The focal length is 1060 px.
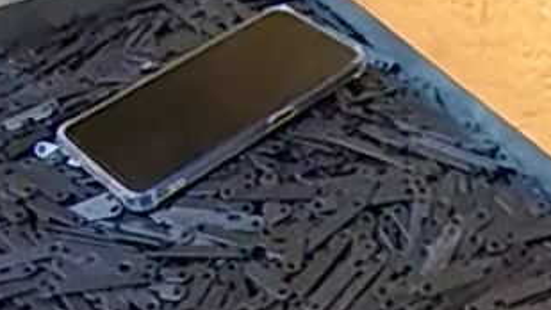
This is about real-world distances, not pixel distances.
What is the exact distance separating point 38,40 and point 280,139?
19.5 cm

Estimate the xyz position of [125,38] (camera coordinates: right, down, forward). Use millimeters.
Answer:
(-93, -73, 655)

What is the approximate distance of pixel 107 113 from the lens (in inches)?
22.93

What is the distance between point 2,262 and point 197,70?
6.37 inches

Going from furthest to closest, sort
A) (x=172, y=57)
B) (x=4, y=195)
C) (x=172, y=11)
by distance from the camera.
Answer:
1. (x=172, y=11)
2. (x=172, y=57)
3. (x=4, y=195)

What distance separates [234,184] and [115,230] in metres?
0.065

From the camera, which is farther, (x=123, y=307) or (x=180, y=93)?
(x=180, y=93)

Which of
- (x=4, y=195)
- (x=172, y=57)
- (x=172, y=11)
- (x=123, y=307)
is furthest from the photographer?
(x=172, y=11)

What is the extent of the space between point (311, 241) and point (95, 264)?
0.104 meters

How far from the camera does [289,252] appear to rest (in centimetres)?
50.3

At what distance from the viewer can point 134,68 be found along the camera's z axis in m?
0.621

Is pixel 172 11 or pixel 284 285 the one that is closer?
pixel 284 285

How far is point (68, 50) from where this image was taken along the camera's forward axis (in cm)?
65.1

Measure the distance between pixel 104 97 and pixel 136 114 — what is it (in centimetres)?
2.6

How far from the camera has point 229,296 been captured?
48.1cm

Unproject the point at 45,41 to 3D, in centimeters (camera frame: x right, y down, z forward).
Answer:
(-14.6, -7.2, 66.4)

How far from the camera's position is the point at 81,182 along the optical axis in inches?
21.83

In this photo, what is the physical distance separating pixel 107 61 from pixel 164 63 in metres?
0.039

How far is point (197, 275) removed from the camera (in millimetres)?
495

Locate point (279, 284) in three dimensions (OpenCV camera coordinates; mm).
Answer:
(1, 59, 486)

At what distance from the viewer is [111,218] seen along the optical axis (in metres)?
0.534

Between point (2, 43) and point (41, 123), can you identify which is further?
point (2, 43)

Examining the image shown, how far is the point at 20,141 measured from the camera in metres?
0.582
